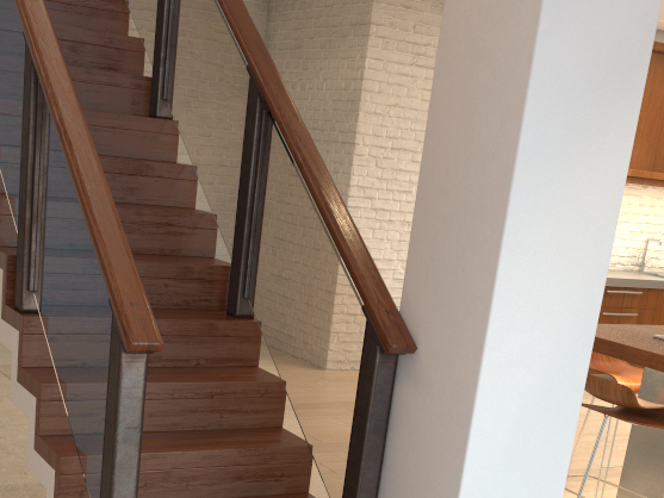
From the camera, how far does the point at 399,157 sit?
813 cm

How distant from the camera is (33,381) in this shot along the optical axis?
3.62 m

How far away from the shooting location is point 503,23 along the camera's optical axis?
3.18m

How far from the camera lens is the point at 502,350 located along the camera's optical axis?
3.17 metres

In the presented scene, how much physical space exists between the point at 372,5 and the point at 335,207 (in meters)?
4.36

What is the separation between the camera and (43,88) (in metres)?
3.58

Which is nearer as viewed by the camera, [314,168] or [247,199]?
[314,168]

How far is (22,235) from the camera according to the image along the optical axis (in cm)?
380

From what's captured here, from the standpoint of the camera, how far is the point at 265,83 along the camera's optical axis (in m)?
4.16

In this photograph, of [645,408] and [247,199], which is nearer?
[247,199]

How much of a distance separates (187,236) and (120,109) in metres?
0.91

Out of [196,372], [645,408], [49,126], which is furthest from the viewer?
[645,408]

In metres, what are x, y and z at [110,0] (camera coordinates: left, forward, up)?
(1.14, 5.58, 1.24)

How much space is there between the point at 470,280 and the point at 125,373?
107cm

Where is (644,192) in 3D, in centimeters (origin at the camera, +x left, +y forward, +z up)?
(-272, 956, 46)

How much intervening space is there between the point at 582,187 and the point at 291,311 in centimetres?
123

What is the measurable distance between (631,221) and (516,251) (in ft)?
22.1

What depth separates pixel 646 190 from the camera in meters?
9.56

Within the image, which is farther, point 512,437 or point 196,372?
point 196,372

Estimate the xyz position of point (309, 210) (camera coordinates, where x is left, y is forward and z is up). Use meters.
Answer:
(0.09, 3.91, 0.14)

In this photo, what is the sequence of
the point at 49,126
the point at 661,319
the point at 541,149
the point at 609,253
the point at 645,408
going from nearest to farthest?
the point at 541,149
the point at 609,253
the point at 49,126
the point at 645,408
the point at 661,319

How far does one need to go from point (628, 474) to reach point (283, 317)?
229 cm

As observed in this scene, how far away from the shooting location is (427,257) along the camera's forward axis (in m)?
3.40
